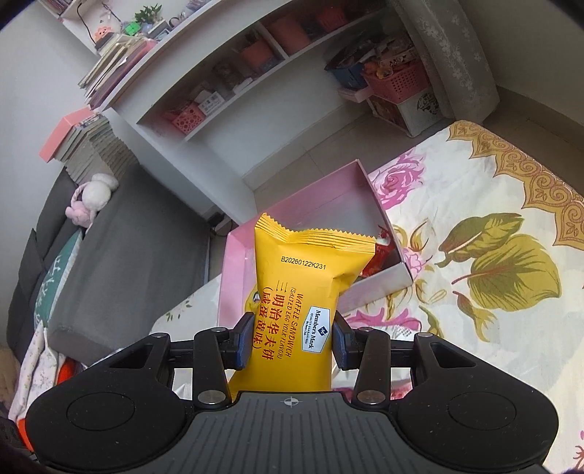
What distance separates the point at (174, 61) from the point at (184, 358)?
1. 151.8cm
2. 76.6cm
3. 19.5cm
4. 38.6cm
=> 2
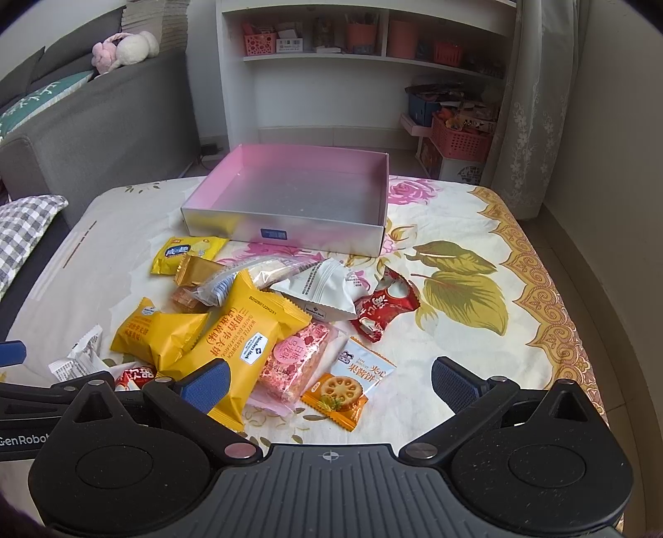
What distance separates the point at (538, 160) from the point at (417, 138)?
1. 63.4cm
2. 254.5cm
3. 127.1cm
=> 1
